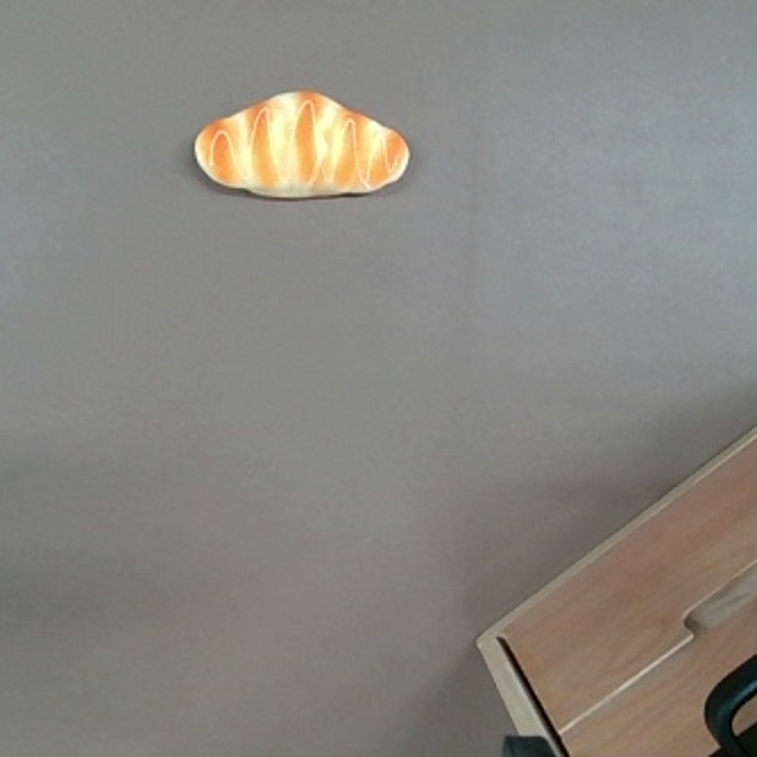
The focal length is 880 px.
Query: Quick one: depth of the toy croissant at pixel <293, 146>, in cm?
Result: roughly 56 centimeters
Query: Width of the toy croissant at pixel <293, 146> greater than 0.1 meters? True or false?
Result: false
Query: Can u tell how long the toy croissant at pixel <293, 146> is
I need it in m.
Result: roughly 0.13 meters
